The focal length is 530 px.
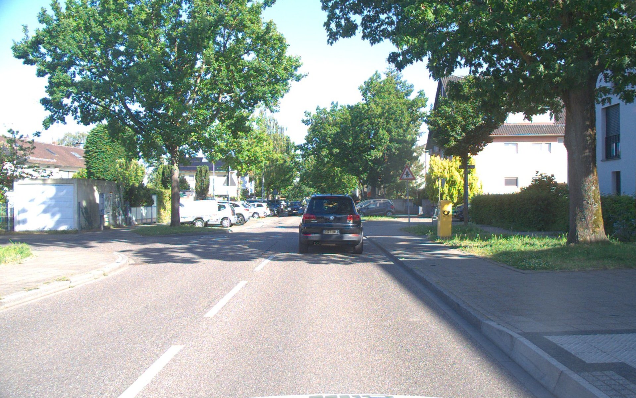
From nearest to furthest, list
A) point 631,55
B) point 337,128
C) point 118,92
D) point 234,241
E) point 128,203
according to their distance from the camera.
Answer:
point 631,55 < point 234,241 < point 118,92 < point 128,203 < point 337,128

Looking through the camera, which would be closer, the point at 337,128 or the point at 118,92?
the point at 118,92

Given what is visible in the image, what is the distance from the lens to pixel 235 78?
26.1m

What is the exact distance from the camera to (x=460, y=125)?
23350 mm

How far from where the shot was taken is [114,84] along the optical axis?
23795 millimetres

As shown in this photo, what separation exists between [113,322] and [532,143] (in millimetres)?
45962

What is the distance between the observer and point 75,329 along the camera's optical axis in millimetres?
6284

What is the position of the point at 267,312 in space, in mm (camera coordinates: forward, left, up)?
(7111, 737, -1473)

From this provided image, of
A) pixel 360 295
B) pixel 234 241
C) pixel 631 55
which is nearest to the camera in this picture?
pixel 360 295

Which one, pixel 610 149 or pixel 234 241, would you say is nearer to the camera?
pixel 234 241

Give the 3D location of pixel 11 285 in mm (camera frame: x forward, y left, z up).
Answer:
(9057, 5272, -1442)

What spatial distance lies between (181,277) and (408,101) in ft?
159

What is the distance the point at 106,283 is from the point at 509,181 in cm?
4242

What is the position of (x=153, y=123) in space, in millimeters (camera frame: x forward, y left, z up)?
(24840, 7873, 3186)

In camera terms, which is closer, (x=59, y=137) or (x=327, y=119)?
(x=327, y=119)

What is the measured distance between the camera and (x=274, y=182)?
7544cm

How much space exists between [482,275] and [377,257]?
15.2 ft

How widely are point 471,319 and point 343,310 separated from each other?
1662 millimetres

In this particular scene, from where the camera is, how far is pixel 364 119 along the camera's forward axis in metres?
54.2

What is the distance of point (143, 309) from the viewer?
24.0ft

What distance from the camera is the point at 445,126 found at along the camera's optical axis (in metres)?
24.2

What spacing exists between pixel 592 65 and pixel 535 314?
9089 millimetres

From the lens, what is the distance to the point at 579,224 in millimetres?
13123
